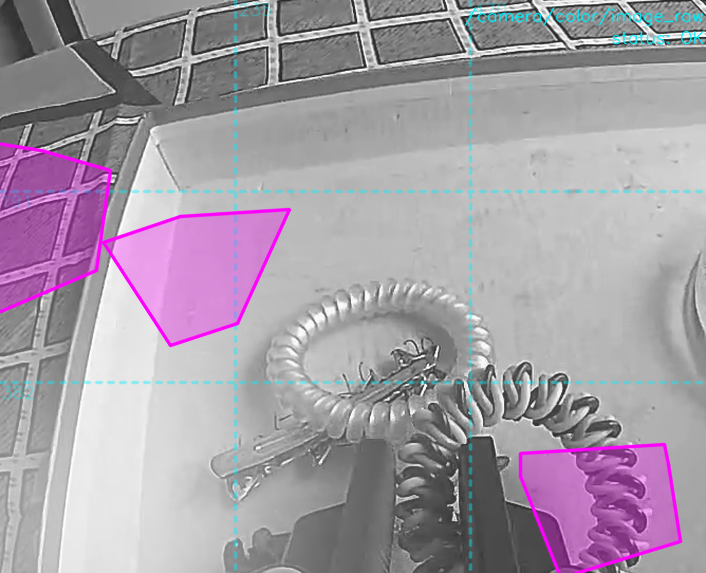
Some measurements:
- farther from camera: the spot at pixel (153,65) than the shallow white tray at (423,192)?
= yes
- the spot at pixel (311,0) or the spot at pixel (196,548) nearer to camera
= spot at pixel (196,548)
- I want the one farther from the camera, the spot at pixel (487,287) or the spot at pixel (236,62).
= spot at pixel (236,62)
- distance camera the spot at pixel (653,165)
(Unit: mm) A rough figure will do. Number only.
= 204
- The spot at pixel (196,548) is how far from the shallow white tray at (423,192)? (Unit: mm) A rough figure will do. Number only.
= 129
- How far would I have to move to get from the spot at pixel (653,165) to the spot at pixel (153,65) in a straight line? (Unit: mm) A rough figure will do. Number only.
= 231
